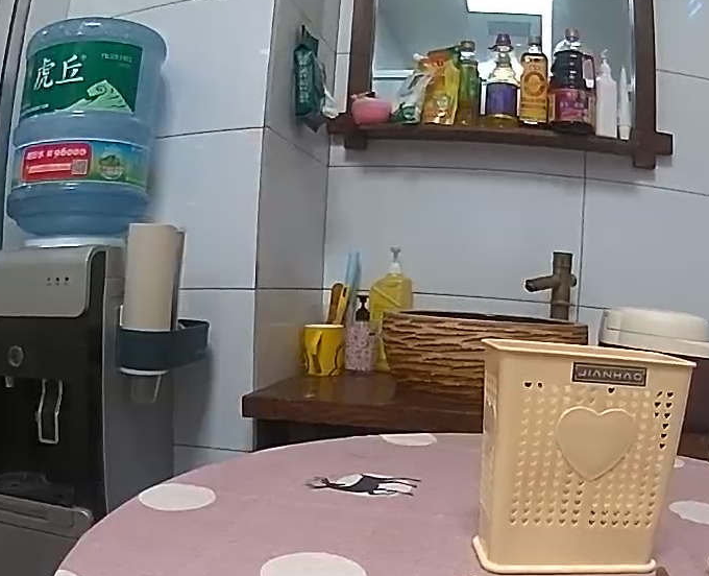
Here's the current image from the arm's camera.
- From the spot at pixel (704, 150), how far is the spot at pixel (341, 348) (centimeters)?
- 97.0 cm
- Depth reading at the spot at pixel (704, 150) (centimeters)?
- 133.9 cm
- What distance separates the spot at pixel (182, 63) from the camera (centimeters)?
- 119.1 cm
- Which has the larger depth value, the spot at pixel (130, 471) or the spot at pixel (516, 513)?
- the spot at pixel (130, 471)
